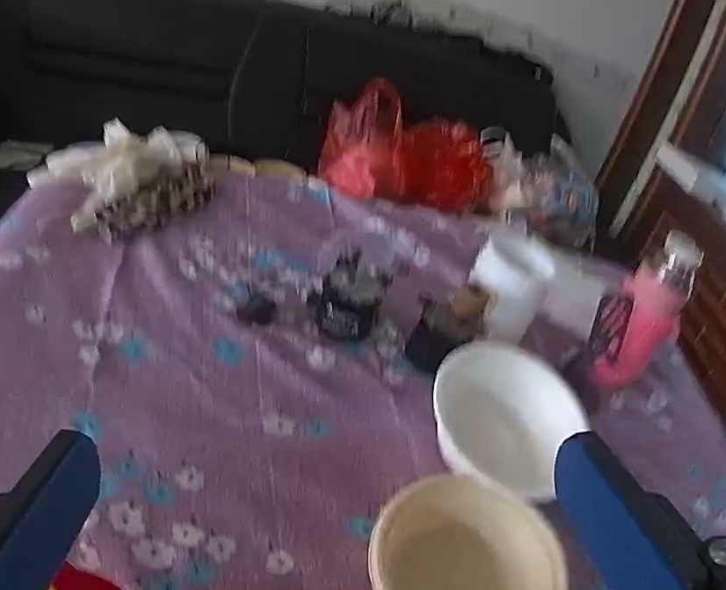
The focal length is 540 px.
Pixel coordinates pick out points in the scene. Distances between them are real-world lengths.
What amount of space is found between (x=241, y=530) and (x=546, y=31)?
6.032 feet

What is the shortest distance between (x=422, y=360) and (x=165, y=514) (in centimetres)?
28.2

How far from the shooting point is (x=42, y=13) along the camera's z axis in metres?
1.175

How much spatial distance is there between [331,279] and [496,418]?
203 mm

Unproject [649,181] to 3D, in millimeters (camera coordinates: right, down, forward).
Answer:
(908, -347, 1510)

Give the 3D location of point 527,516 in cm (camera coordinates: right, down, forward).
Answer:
(12.3, 16.4, 36.4)

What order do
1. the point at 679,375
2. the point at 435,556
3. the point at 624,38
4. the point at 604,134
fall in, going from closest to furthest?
the point at 435,556 → the point at 679,375 → the point at 624,38 → the point at 604,134

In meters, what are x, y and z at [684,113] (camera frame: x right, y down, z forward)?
(0.993, -0.539, 1.376)

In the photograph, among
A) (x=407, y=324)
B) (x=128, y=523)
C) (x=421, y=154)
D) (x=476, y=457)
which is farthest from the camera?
(x=421, y=154)

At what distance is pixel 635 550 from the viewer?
0.267 ft

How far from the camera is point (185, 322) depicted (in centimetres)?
47.6

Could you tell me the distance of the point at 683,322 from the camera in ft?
4.143

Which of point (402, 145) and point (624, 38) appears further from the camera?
point (624, 38)

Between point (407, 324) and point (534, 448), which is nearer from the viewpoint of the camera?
point (534, 448)

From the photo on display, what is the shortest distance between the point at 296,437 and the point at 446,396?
0.127 m

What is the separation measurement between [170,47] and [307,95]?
40.9 cm

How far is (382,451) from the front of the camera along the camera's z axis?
0.431 metres

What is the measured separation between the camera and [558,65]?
1718mm

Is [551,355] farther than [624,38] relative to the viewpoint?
No

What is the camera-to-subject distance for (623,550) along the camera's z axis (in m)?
0.086

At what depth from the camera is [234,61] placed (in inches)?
53.39

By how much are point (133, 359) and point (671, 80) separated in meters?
1.802

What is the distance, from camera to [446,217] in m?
0.769
